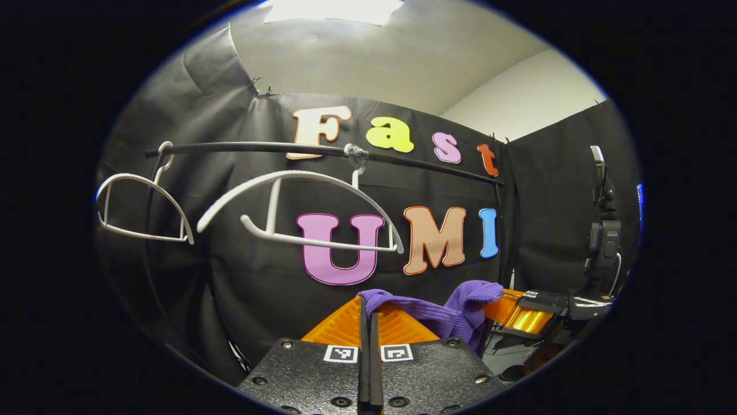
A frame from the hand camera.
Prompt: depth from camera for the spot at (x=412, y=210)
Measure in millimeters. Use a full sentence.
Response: The distance from the camera to the spot at (x=412, y=210) is 652 millimetres.

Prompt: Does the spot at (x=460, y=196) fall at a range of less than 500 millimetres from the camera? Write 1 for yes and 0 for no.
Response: 0

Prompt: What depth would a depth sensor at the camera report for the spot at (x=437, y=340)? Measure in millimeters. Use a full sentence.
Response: From the viewpoint of this photo, the spot at (x=437, y=340) is 64 millimetres away.

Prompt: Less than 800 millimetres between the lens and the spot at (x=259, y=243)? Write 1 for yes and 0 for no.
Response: 1

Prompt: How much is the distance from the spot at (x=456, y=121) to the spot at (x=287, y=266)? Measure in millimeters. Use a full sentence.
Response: The distance of the spot at (x=456, y=121) from the spot at (x=287, y=266) is about 2165 millimetres.

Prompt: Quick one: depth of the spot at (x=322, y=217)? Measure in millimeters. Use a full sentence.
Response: Relative to the camera, the spot at (x=322, y=217) sits at a depth of 608 millimetres.

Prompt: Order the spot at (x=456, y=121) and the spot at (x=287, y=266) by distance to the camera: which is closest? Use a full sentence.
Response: In this photo, of the spot at (x=456, y=121) and the spot at (x=287, y=266), the one closer to the camera is the spot at (x=287, y=266).

